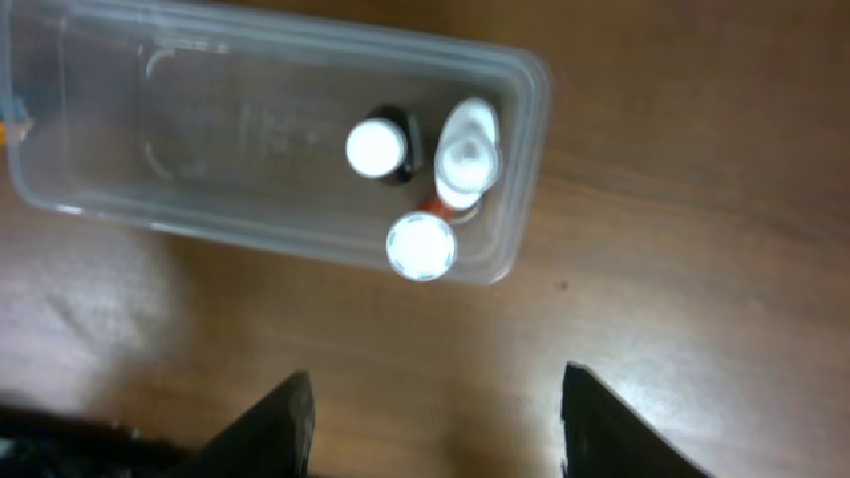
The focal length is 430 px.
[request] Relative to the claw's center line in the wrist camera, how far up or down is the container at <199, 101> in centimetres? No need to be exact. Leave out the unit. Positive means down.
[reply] -3
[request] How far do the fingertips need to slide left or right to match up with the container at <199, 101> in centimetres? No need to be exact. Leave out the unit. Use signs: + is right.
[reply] -18
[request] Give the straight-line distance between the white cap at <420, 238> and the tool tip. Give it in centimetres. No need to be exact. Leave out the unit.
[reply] 13
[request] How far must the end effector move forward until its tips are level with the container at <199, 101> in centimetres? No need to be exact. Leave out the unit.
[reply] 29
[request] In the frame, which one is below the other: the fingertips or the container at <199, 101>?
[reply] the fingertips
